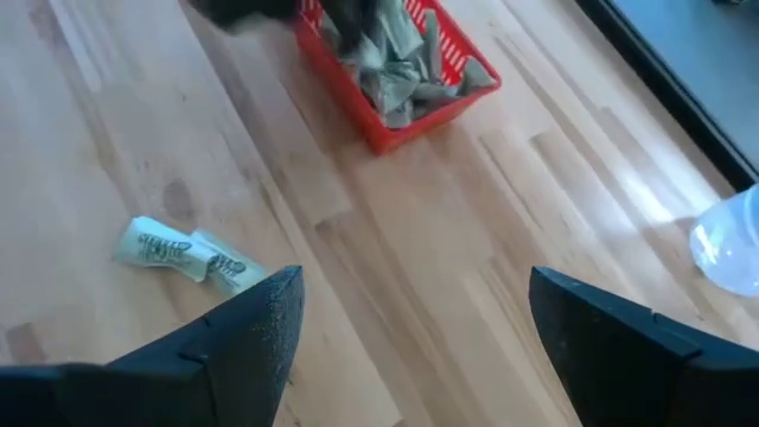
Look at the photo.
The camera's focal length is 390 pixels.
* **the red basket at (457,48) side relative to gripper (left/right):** right
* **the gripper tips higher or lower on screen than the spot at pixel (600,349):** higher
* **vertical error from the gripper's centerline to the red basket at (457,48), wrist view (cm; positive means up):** 7
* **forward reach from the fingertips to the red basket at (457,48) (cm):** 24
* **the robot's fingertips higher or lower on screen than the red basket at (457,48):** lower
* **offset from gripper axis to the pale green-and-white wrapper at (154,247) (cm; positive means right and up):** (-16, -5)
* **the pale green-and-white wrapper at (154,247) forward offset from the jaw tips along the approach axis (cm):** 12
